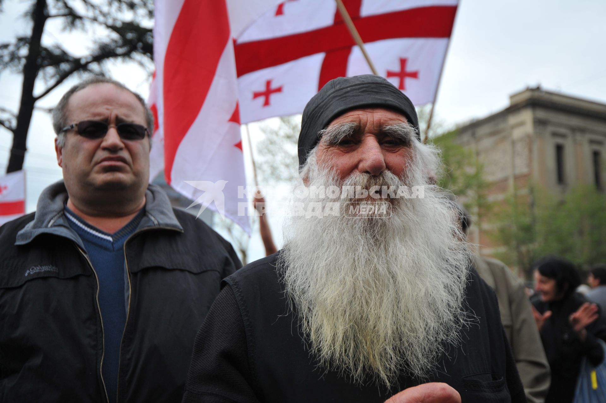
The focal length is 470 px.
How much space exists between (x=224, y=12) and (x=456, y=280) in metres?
2.49

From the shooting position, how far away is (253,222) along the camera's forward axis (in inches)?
669

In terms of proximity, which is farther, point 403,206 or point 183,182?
point 183,182

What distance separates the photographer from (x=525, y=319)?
9.51 ft

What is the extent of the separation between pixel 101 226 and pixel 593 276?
5.77 metres

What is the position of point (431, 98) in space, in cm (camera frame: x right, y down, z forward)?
(111, -89, 411)

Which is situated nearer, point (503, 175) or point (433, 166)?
point (433, 166)

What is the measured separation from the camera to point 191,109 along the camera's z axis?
3.15m

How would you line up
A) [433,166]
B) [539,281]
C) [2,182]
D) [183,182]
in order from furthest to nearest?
[2,182], [539,281], [183,182], [433,166]

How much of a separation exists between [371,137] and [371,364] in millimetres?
764

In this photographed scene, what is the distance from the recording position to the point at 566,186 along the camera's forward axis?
29.5 m

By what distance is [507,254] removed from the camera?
89.4 feet

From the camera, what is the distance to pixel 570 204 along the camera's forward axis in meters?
26.8

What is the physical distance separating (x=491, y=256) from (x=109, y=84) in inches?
1247

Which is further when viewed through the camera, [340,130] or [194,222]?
[194,222]

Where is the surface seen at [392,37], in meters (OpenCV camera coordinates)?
(0.82, -1.50, 4.34)

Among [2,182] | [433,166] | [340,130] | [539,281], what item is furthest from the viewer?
[2,182]

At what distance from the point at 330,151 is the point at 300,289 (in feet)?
1.67

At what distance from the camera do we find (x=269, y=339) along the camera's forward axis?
1.44 m

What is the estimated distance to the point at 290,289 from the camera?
5.21ft

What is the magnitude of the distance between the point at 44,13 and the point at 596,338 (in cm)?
984

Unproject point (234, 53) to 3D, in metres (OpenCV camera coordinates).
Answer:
(-0.61, -1.32, 4.23)

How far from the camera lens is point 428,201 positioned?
186 centimetres
